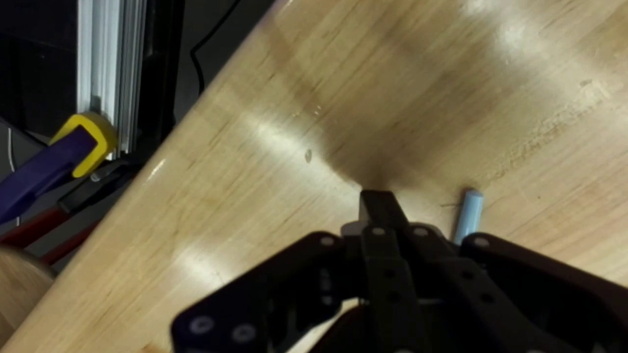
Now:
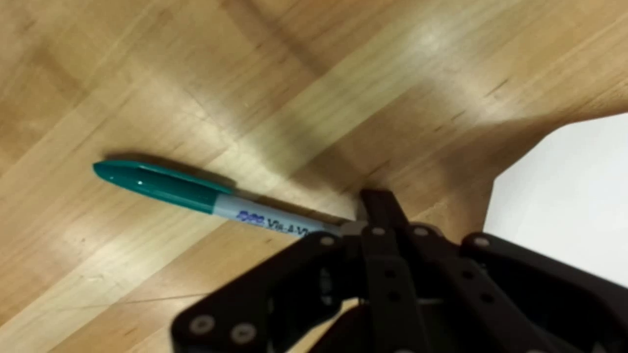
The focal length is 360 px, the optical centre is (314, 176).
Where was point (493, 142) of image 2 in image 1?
out of view
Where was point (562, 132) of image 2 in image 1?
out of view
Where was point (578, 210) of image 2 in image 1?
out of view
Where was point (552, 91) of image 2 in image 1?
out of view
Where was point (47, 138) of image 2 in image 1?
hidden
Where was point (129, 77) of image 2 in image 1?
hidden
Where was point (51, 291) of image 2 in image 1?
out of view
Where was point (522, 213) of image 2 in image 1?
out of view
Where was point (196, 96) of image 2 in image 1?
hidden
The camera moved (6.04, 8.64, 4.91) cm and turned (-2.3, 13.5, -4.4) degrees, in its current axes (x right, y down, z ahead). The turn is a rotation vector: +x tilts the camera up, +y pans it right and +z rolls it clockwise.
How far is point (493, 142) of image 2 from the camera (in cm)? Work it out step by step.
Match in image 1: out of view, so can't triangulate
Depth ≈ 15.7 cm
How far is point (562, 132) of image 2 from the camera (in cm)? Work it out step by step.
Match in image 1: out of view, so can't triangulate
Depth ≈ 15.2 cm
